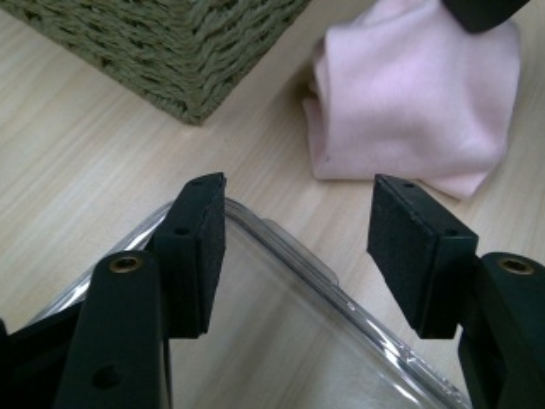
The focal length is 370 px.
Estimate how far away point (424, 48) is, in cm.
13.8
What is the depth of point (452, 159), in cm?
16.0
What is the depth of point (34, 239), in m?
0.16
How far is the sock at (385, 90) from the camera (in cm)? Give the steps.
Real size ~ 8.3 cm
Edges: (314, 80), (513, 109)
Size in pixels = sqrt((513 - 314)**2 + (109 - 80)**2) = 201 px
Depth = focal length * real size / size in pixels = 370 * 8.3 / 201 = 15.3 cm
